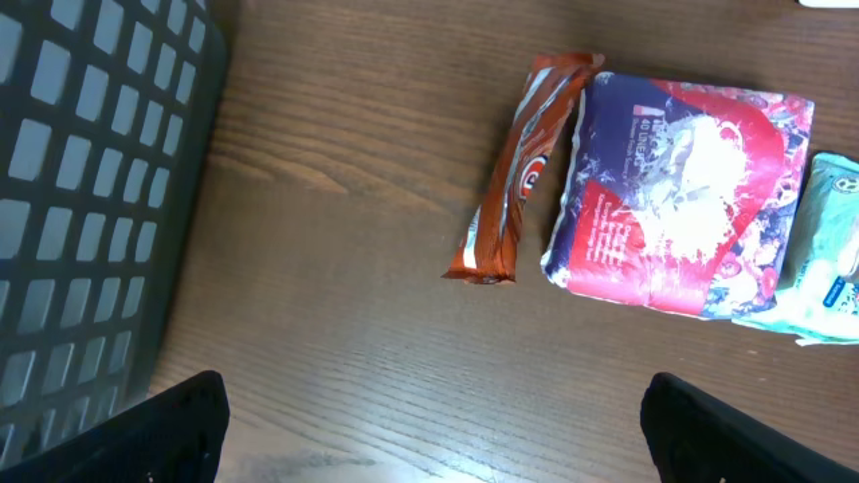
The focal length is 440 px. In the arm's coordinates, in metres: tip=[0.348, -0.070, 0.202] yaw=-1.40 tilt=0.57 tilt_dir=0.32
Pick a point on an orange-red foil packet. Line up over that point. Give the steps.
Orange-red foil packet: at (561, 73)
Going straight down, the gripper lands at: (459, 323)
Error right in the image: about 0.067 m
Error up in the image: about 0.167 m
Image right, in the arm's axes = (cos(yaw), sin(yaw)) = (cos(-1.40), sin(-1.40)) = (0.170, -0.985)
Image up, in the arm's axes = (-sin(yaw), cos(yaw)) = (0.985, 0.170)
Move = error right * image right + error up * image up = 0.067 * (0.170, -0.985) + 0.167 * (0.985, 0.170) = (0.176, -0.038) m
Target = tip + move = (0.348, -0.070) + (0.176, -0.038) = (0.524, -0.108) m
Length of the move = sqrt(0.176^2 + (-0.038)^2) = 0.180 m
Lined up before moving (within 0.02 m)? 0.180 >= 0.02, so no
